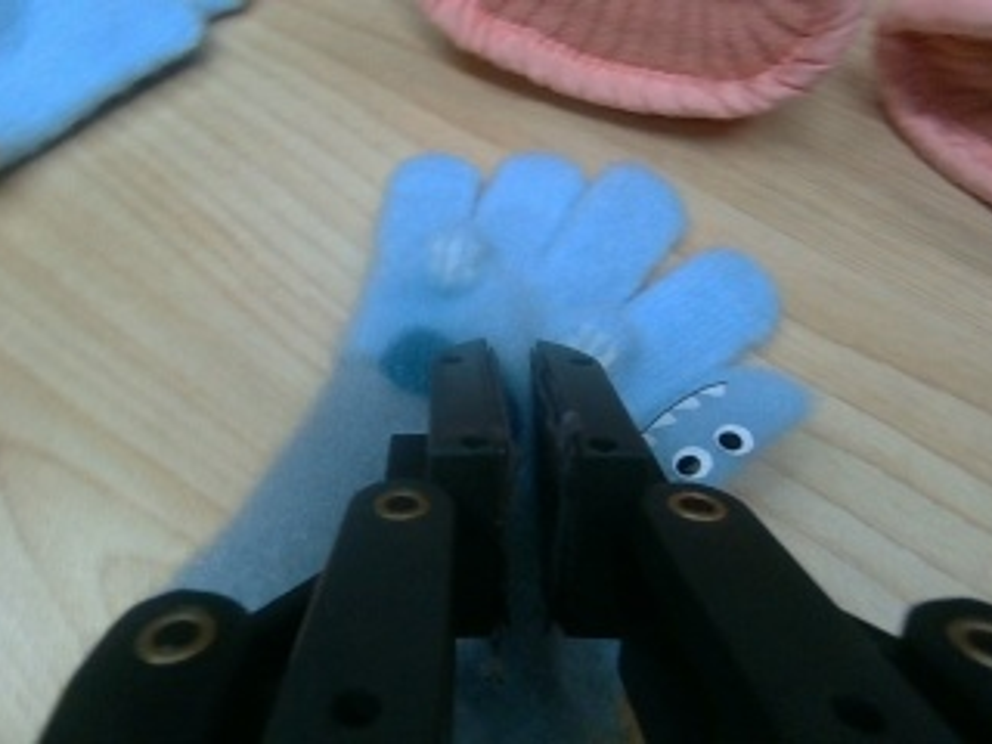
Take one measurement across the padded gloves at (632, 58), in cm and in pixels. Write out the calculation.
True size ≈ 7.1 cm
Edges: (482, 58), (835, 58)
Size in pixels = 835 - 482 = 353 px
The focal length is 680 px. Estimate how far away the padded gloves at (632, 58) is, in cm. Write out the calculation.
Depth = focal length * true size / size in pixels = 680 * 7.1 / 353 = 13.7 cm
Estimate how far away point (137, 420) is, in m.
0.118
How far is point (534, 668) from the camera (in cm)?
7.6
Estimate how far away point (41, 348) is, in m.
0.125
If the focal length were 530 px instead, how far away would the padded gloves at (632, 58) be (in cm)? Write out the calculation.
Depth = focal length * true size / size in pixels = 530 * 7.1 / 353 = 10.7 cm
